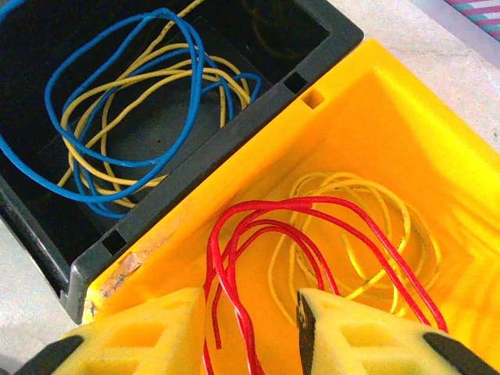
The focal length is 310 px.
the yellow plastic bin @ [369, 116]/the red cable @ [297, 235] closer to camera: The yellow plastic bin.
